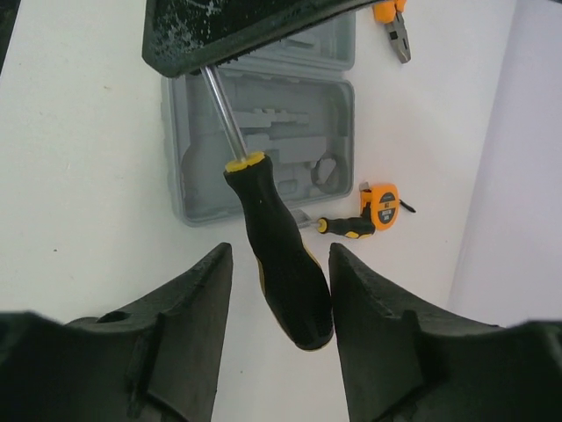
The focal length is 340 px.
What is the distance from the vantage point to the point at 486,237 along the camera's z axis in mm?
637

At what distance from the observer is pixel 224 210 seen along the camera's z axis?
0.948 ft

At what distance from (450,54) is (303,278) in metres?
0.548

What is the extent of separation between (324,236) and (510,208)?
434mm

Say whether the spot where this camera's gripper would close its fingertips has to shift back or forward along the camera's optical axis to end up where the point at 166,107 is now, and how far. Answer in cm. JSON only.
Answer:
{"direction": "forward", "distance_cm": 9.2}

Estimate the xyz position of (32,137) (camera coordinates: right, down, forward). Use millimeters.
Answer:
(-152, -44, 205)

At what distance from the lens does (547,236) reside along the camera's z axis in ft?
1.875

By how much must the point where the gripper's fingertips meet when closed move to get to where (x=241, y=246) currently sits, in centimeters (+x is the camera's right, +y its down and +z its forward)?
(-3.7, 1.6, 16.8)

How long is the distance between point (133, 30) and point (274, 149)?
13.8cm

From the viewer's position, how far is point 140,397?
6.1 centimetres

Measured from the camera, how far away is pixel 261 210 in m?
0.117

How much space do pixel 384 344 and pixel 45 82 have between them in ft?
0.777

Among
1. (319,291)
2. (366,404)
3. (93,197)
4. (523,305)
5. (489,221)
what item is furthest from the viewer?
(489,221)

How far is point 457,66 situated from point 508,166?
22.2cm

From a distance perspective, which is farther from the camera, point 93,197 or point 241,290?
point 241,290

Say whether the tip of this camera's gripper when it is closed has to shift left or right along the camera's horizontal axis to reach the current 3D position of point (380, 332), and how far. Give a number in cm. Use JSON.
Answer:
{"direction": "right", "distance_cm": 2.4}

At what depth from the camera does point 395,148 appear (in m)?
0.461

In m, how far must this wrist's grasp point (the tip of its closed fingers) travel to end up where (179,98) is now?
0.150

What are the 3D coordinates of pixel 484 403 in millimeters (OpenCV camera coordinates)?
(26, 25, 44)

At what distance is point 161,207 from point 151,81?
0.301ft

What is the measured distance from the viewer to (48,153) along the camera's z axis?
0.211 m

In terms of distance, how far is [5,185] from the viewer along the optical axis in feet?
0.657

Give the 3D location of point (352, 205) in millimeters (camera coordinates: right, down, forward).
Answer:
(83, -7, 417)

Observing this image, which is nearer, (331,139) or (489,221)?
(331,139)

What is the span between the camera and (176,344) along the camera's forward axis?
0.241 feet

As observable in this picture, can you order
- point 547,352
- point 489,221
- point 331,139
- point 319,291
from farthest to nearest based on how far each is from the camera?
point 489,221, point 331,139, point 319,291, point 547,352

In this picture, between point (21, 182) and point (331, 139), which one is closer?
point (21, 182)
